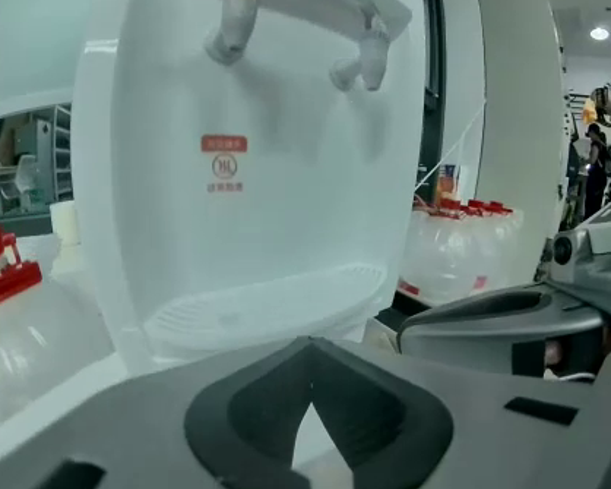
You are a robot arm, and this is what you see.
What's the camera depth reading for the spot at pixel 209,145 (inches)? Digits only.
5.7

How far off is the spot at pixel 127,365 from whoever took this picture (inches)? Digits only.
5.4

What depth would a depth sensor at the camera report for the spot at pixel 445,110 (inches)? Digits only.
41.4

